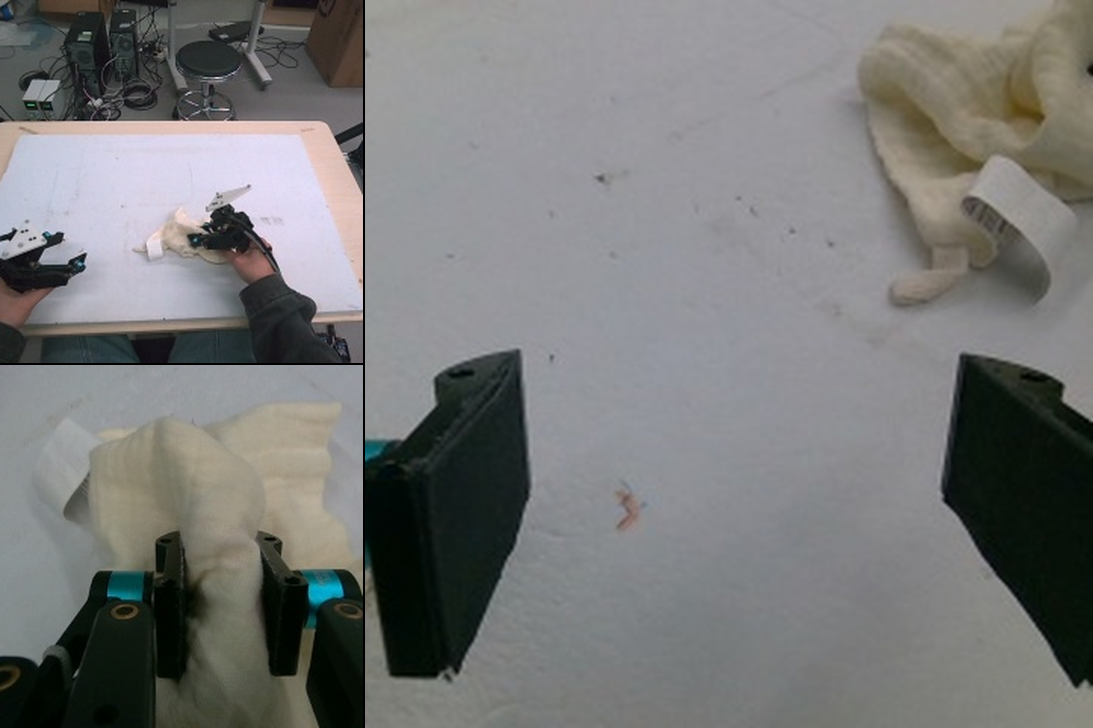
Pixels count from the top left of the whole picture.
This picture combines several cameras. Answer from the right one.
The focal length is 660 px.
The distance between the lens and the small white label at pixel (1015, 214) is 21.5 centimeters.
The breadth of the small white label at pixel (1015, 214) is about 2.4 centimeters.
